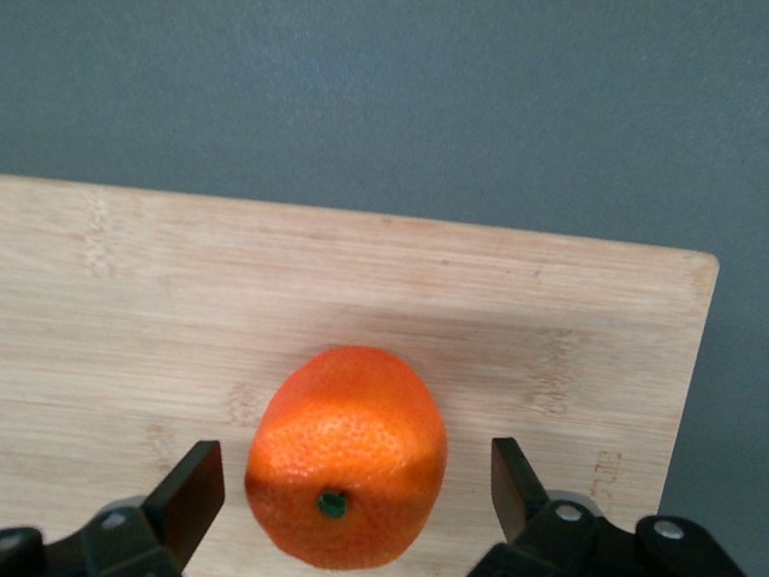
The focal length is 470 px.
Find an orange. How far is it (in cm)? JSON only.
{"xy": [345, 469], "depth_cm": 13.1}
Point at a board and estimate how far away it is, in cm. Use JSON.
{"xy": [159, 311], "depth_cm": 18.4}
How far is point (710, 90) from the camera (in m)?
0.175
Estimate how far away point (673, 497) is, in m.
0.208
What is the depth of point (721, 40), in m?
0.172
